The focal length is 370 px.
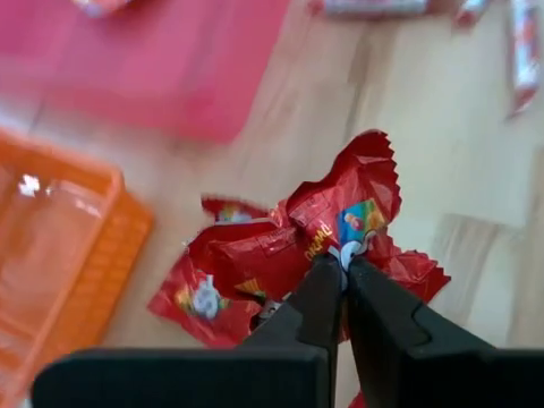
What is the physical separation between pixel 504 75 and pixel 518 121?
0.030 m

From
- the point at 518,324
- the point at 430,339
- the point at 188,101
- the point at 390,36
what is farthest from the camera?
the point at 188,101

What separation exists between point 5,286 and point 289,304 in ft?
0.763

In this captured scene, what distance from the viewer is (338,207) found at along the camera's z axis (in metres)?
0.114

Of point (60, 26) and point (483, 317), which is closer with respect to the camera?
point (483, 317)

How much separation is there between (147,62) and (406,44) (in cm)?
17.1

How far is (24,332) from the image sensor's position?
0.733 feet

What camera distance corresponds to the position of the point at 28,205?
0.813 feet

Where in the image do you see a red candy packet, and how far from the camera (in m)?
(346,211), 0.114 m

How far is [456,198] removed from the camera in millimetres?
189

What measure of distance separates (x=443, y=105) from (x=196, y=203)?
0.510 feet

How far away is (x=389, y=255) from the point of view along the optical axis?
4.60 inches

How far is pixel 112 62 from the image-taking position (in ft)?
0.871

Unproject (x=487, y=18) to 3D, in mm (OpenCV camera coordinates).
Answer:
(132, -113, 211)

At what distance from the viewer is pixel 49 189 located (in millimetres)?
247

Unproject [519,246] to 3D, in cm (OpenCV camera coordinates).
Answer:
(12.7, 2.2, 17.6)

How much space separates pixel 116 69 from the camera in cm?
26.3

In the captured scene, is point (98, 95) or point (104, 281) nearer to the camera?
point (104, 281)
